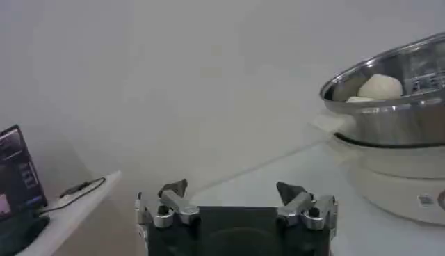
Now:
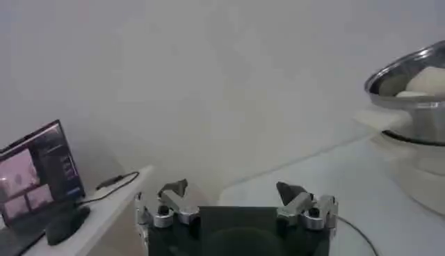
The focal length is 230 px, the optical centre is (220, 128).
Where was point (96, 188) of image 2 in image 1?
[60, 196]
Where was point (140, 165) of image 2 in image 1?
[109, 170]
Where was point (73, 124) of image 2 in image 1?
[35, 129]
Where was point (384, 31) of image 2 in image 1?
[342, 40]
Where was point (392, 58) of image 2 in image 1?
[350, 65]
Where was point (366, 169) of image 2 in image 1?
[327, 170]
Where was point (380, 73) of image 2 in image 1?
[334, 80]
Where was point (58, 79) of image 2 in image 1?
[17, 82]
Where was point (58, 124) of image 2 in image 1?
[16, 129]
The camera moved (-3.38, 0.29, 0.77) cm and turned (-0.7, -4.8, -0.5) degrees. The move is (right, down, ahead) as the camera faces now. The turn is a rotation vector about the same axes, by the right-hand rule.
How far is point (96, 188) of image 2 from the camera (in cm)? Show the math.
Match in image 1: (60, 196)
Lens distortion: small
Corrected for the turn = (60, 196) rotated by (0.7, 4.8, 0.5) degrees = (87, 188)
Shift in x = 87 - 96 = -9 px, too small to triangulate
Depth by eye ≈ 70.5 cm
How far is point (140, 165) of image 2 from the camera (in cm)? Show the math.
Match in image 1: (109, 170)
Lens distortion: small
Corrected for the turn = (109, 170) rotated by (0.7, 4.8, 0.5) degrees = (132, 165)
Shift in x = 132 - 140 = -8 px, too small to triangulate
Depth by eye ≈ 82.6 cm
